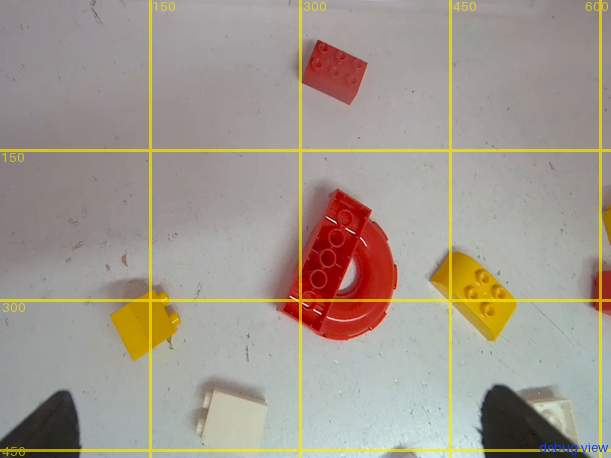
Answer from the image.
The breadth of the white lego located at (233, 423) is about 4.4 cm.
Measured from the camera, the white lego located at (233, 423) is 26.7 cm away.
